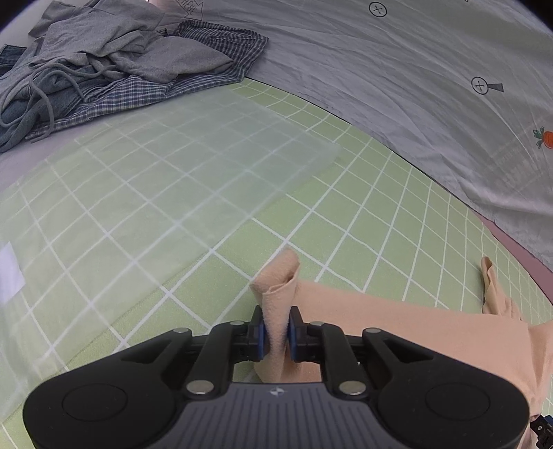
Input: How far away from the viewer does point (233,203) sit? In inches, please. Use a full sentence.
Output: The camera is separated from point (233,203) by 8.7 in.
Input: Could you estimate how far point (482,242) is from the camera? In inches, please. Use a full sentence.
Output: Measured from the camera, point (482,242) is 11.5 in away.
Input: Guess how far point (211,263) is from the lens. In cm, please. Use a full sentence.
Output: The estimated depth of point (211,263) from the camera is 18.4 cm.
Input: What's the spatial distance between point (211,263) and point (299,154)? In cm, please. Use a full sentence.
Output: The Euclidean distance from point (211,263) to point (299,154) measures 17.1 cm.
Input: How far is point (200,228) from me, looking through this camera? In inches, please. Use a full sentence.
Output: Along the camera's viewing axis, point (200,228) is 7.8 in out.
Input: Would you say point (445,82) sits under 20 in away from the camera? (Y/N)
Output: Y
